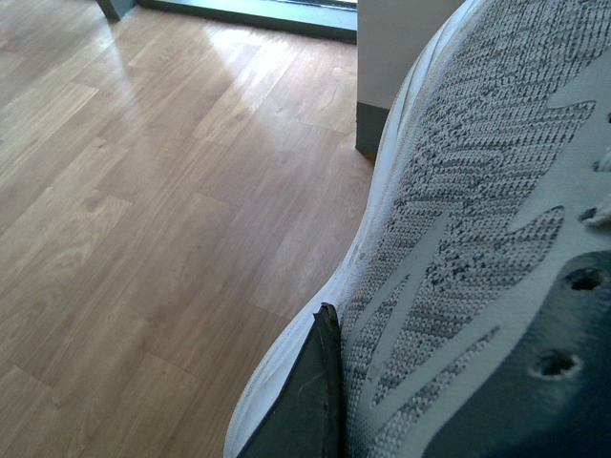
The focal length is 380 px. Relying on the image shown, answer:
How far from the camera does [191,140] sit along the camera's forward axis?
854 mm

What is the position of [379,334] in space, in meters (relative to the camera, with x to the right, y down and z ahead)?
(0.015, 0.020, 0.077)

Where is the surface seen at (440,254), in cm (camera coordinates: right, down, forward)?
(3.0, 0.4, 8.4)

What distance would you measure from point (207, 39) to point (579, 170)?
3.832ft

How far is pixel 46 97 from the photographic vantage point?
103.4cm

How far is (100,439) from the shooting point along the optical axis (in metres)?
0.545

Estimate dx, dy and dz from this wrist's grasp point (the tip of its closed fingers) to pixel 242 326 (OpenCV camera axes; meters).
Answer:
(-0.107, 0.126, 0.501)

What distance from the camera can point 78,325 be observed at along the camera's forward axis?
2.134ft

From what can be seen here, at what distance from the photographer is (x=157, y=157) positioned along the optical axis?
0.843 metres

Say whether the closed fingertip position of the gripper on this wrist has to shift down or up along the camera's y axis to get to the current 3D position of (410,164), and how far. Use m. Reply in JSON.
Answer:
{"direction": "up", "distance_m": 0.040}

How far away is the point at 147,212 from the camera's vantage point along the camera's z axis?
764 mm

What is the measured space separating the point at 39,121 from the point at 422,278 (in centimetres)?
119.5

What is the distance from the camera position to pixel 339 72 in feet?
3.000

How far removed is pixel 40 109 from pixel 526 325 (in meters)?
1.251

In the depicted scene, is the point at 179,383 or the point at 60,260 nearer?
the point at 179,383

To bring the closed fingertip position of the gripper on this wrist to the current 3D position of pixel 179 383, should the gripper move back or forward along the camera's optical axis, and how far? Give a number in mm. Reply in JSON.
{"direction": "forward", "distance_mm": 468}

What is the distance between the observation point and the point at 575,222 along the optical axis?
0.075 meters

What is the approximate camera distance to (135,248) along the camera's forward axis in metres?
0.722

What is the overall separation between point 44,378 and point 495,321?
729mm

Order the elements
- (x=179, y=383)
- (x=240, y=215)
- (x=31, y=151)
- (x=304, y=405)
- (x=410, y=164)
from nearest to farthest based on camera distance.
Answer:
(x=304, y=405) < (x=410, y=164) < (x=179, y=383) < (x=240, y=215) < (x=31, y=151)

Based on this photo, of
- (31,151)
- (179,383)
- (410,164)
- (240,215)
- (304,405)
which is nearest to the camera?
(304,405)

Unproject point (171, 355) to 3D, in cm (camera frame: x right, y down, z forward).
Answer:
(-21.0, 19.1, 59.5)

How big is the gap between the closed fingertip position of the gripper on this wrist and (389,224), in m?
0.028

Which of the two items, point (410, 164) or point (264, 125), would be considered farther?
point (264, 125)

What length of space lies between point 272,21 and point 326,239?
0.696m

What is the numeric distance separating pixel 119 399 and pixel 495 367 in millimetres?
629

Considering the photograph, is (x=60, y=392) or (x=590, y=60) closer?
(x=590, y=60)
